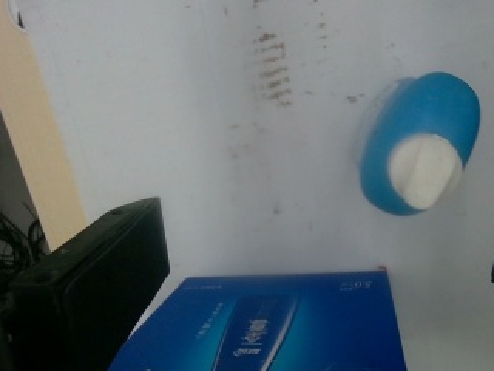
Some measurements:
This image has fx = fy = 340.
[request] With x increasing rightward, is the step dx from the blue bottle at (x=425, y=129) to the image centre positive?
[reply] no
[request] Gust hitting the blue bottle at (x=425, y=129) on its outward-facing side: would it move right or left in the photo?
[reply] left
